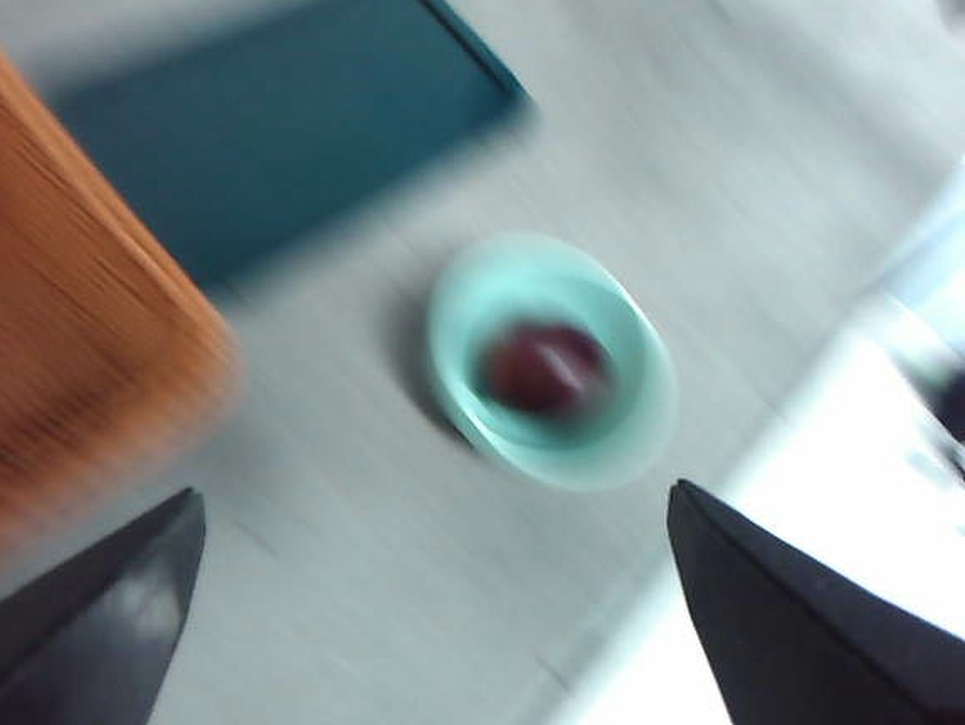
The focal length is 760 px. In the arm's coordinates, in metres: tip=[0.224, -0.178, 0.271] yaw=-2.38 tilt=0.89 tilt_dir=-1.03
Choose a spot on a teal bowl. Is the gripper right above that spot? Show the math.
Teal bowl: at (515, 278)
Where the gripper would land: (294, 659)
Gap right in the picture ≈ 0.101 m
Gap up in the picture ≈ 0.190 m
Picture right, in the arm's axes = (cos(yaw), sin(yaw)) = (cos(-2.38), sin(-2.38)) = (-0.724, -0.690)
Picture up, in the arm's axes = (-sin(yaw), cos(yaw)) = (0.690, -0.724)
Move = gap right × picture right + gap up × picture up = 0.101 × (-0.724, -0.690) + 0.190 × (0.690, -0.724) = (0.058, -0.207) m
Target = tip + move = (0.224, -0.178) + (0.058, -0.207) = (0.282, -0.385) m
Length of the move = √(0.058² + (-0.207)²) = 0.215 m
Lined up (within 0.02 m)? 0.215 ≥ 0.02, so no
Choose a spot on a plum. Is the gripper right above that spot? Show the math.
Plum: at (548, 370)
Where the gripper would land: (294, 659)
Gap right in the picture ≈ 0.112 m
Gap up in the picture ≈ 0.131 m
Picture right, in the arm's axes = (cos(yaw), sin(yaw)) = (cos(-2.38), sin(-2.38)) = (-0.724, -0.690)
Picture up, in the arm's axes = (-sin(yaw), cos(yaw)) = (0.690, -0.724)
Move = gap right × picture right + gap up × picture up = 0.112 × (-0.724, -0.690) + 0.131 × (0.690, -0.724) = (0.009, -0.172) m
Target = tip + move = (0.224, -0.178) + (0.009, -0.172) = (0.233, -0.350) m
Length of the move = √(0.009² + (-0.172)²) = 0.172 m
Lined up (within 0.02 m)? 0.172 ≥ 0.02, so no
